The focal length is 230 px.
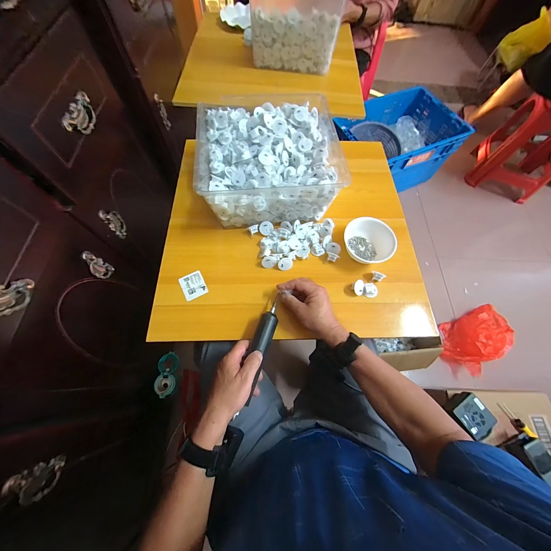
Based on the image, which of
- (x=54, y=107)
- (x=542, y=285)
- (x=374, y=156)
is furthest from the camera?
(x=542, y=285)

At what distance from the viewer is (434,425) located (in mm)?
330

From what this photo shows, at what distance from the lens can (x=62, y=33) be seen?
373mm

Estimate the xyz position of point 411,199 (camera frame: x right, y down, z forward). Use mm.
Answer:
(703, -391, 1205)

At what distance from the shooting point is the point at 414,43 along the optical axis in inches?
75.51

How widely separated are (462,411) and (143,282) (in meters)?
0.85

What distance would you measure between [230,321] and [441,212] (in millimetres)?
1240

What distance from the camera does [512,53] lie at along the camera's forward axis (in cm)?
126.0

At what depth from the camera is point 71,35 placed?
1.280ft

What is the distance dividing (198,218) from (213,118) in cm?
23.3

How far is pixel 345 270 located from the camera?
0.54m

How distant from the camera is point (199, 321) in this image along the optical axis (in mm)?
486

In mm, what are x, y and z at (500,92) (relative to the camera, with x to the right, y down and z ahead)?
(1134, -922, 1176)

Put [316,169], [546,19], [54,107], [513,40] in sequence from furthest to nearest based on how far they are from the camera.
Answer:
[513,40] → [546,19] → [316,169] → [54,107]

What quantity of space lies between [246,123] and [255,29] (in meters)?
0.37

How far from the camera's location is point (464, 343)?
0.88 metres

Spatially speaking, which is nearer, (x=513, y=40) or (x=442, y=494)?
(x=442, y=494)

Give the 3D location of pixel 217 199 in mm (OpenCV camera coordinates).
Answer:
(-117, -154, 472)

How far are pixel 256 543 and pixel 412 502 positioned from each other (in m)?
0.17

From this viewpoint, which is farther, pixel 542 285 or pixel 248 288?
pixel 542 285

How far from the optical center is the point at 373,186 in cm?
66.7

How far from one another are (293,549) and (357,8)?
4.671 feet

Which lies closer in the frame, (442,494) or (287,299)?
(442,494)
